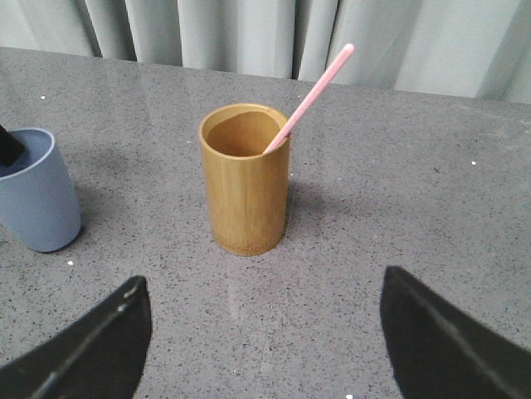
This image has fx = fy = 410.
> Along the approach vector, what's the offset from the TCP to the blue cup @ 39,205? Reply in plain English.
In the pointing direction, the distance still to close between the jaws and the blue cup @ 39,205 is 9.0 in.
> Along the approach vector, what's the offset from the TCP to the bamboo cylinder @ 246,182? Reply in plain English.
In the pointing direction, the distance still to close between the jaws and the bamboo cylinder @ 246,182 is 8.6 in.
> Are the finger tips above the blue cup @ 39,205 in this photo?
No.
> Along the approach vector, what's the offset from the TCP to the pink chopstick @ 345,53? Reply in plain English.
In the pointing direction, the distance still to close between the jaws and the pink chopstick @ 345,53 is 7.8 in.
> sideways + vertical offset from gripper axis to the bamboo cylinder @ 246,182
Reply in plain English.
In the gripper's own frame, pointing the fingers straight at the bamboo cylinder @ 246,182 calls for a shift of 0.7 in left and 1.6 in down.
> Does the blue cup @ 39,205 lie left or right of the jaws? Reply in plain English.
For alignment with the blue cup @ 39,205, the direction of travel is left.
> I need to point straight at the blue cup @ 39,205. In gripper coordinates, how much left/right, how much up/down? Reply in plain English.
Aligning the claw with the blue cup @ 39,205 in the end effector's frame takes 7.8 in left and 2.6 in down.
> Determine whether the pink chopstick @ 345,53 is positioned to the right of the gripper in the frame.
yes
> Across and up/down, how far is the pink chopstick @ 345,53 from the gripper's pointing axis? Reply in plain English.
In the end effector's frame, pointing the fingers straight at the pink chopstick @ 345,53 calls for a shift of 2.0 in right and 2.3 in up.
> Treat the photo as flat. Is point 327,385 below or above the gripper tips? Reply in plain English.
In the photo, point 327,385 is below the gripper tips.
